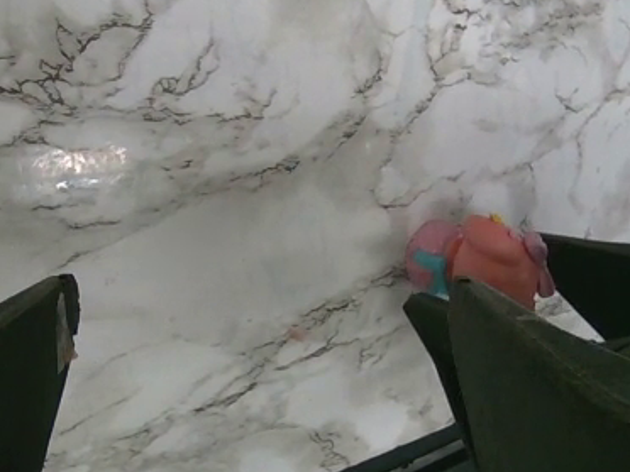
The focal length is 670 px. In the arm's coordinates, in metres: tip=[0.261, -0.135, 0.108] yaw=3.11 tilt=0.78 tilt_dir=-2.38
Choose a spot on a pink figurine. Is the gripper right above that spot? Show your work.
Pink figurine: at (481, 251)
Where the gripper would land: (107, 186)
Gap right in the image ≈ 0.150 m
Gap up in the image ≈ -0.047 m
Image right, in the arm's axes = (cos(yaw), sin(yaw)) = (cos(3.11), sin(3.11)) = (-1.000, 0.032)
Image up, in the arm's axes = (-sin(yaw), cos(yaw)) = (-0.032, -1.000)
Move = gap right · image right + gap up · image up = 0.150 · (-1.000, 0.032) + (-0.047) · (-0.032, -1.000) = (-0.148, 0.052) m
Target = tip + move = (0.261, -0.135) + (-0.148, 0.052) = (0.113, -0.083) m
Distance to move = √((-0.148)² + 0.052²) = 0.157 m
Lined up (within 0.02 m)? 0.157 ≥ 0.02, so no
